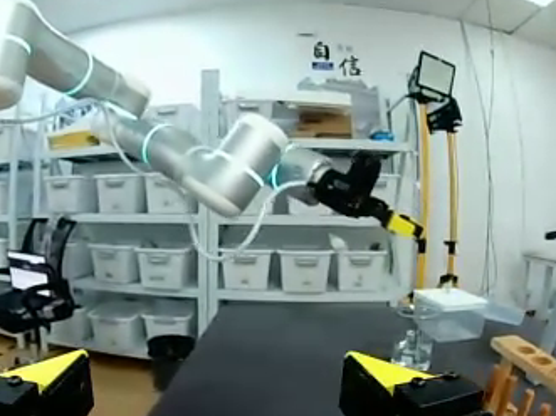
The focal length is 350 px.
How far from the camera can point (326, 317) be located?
0.70 metres

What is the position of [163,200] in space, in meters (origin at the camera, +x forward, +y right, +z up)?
(1.930, -0.641, 0.047)

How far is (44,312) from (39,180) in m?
1.02

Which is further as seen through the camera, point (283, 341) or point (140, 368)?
point (140, 368)

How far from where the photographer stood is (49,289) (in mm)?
1425

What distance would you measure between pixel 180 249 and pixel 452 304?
1592mm

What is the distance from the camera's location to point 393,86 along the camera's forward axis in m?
2.46

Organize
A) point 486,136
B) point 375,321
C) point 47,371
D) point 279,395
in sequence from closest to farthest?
point 47,371 → point 279,395 → point 375,321 → point 486,136

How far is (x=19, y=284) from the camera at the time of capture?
1.54 m

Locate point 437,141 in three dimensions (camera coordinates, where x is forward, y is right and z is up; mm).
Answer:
(2402, 1187, 494)

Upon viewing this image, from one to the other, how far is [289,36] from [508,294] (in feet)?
8.62

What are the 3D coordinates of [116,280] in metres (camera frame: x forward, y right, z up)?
(1.890, -0.936, -0.425)

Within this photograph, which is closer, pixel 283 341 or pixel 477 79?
pixel 283 341

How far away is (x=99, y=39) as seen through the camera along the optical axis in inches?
98.36

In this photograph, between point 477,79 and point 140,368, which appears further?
point 477,79

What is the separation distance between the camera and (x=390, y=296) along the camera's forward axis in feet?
6.32

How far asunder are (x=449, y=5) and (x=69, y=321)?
364.7 cm

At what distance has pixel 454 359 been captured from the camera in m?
0.45

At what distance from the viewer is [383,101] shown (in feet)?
8.04

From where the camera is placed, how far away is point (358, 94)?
2.45m

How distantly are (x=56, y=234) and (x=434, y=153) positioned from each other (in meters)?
2.49

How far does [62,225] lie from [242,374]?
160.5 centimetres

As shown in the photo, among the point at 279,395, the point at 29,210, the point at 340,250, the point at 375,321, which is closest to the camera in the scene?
the point at 279,395
